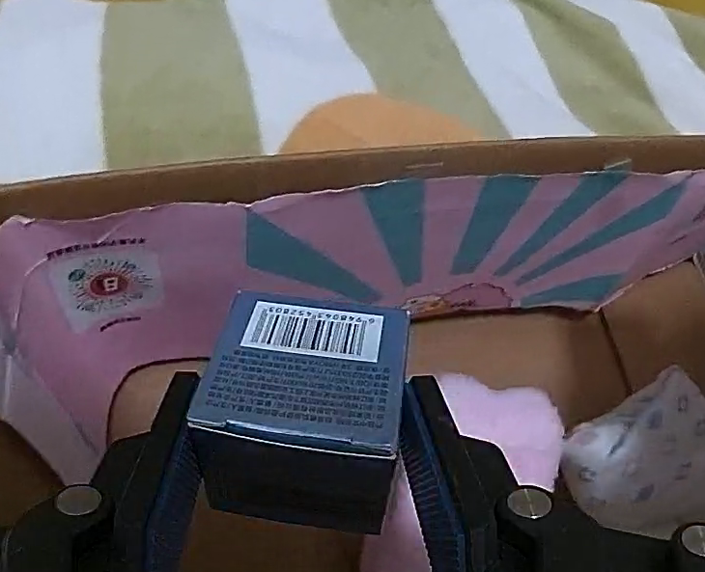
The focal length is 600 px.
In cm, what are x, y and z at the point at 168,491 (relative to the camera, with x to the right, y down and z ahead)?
(-2.8, 3.2, 8.5)

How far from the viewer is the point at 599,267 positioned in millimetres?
219

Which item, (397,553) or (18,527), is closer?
(18,527)

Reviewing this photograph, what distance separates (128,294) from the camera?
15.8 cm

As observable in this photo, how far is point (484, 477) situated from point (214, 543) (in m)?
0.13

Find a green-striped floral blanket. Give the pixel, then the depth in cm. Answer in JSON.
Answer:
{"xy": [210, 38], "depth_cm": 29.5}

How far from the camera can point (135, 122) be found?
25.4 cm

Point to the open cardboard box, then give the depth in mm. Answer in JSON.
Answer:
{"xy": [499, 163], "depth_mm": 156}

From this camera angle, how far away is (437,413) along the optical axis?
0.344 feet

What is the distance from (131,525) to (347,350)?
5.2 cm

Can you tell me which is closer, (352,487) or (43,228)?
(352,487)

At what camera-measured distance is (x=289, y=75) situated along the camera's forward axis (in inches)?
11.40

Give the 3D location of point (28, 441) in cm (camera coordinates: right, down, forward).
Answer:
(-7.1, 3.6, 11.5)

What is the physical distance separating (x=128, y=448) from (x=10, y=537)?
0.096 feet

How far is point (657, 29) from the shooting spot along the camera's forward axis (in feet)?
1.26

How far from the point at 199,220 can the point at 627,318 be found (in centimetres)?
20.1

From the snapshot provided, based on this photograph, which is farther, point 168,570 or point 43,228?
point 43,228

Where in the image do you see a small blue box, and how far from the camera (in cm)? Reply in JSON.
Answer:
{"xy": [306, 394], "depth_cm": 10.3}

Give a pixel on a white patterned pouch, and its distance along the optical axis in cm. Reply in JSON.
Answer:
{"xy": [654, 452], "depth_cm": 18.9}

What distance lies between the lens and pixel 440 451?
0.311 feet

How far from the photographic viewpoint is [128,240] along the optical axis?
13.9cm
